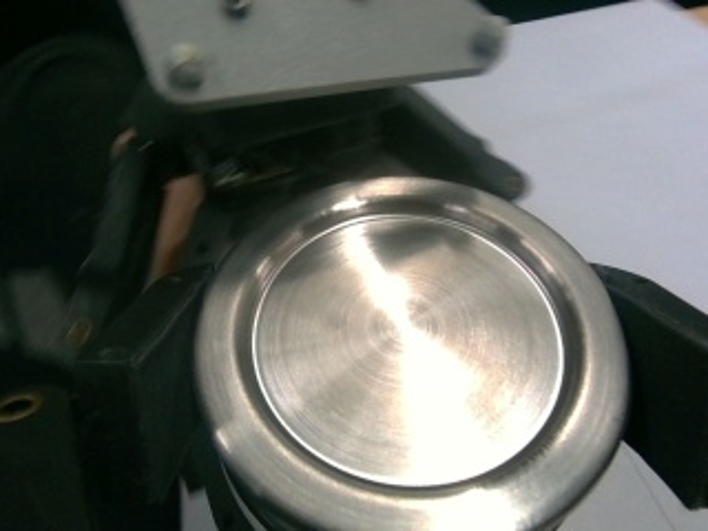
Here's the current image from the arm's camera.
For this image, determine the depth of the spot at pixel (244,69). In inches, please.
3.1 in
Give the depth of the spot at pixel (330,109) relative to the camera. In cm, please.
10.4 cm
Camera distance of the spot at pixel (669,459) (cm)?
7.3 cm
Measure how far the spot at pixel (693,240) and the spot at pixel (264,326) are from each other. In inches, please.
12.2 in
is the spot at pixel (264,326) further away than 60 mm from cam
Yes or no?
yes
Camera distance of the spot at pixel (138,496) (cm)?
6.5 cm
